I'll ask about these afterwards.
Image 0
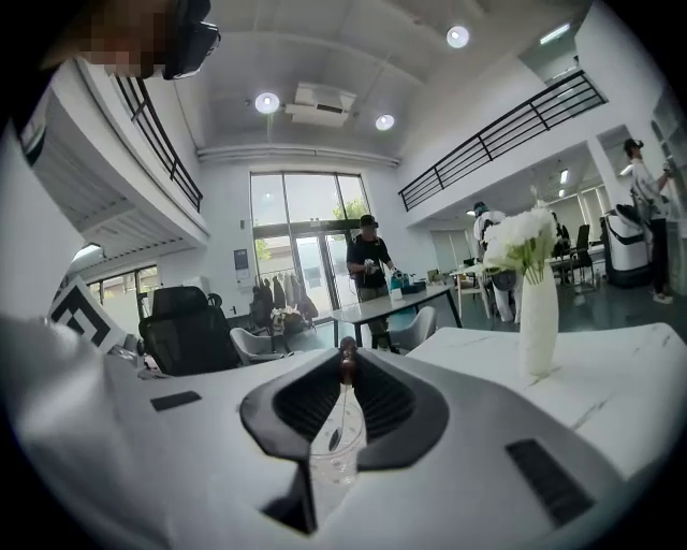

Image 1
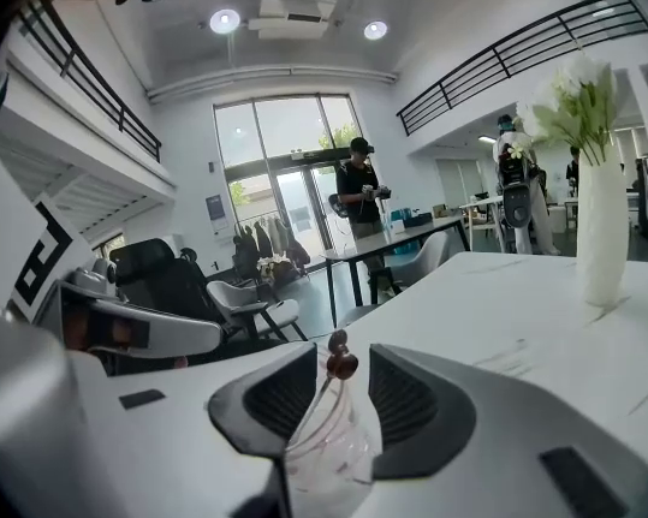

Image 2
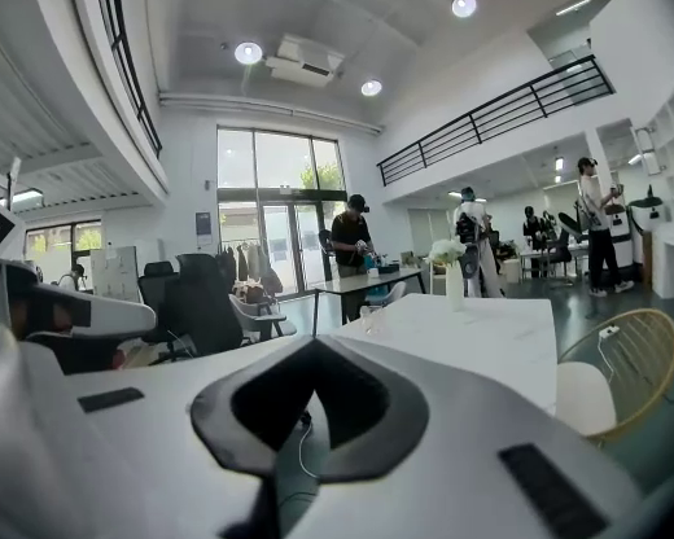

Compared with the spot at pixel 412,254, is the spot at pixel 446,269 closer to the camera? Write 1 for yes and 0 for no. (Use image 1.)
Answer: 1
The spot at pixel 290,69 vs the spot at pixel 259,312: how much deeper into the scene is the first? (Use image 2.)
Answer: 0.95 m
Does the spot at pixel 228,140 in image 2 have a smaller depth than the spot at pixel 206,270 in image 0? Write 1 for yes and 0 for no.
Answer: 0
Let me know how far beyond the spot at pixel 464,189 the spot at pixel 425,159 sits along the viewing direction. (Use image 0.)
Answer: 0.80 m
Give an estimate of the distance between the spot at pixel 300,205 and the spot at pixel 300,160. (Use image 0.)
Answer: 1.31 m
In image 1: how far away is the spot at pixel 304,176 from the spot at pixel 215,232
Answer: 2.20 m
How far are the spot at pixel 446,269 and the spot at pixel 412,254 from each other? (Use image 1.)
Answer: 3.02 m
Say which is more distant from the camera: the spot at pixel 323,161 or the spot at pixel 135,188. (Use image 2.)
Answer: The spot at pixel 323,161
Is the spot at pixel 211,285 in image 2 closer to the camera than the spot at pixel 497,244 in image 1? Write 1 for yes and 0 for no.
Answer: 1
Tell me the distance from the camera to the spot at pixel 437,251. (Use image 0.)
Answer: 5.21 m
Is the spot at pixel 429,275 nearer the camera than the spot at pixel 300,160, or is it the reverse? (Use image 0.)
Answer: The spot at pixel 300,160
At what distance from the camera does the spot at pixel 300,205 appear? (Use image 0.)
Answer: 4.09 m
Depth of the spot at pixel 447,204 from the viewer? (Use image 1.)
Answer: 4.47 m
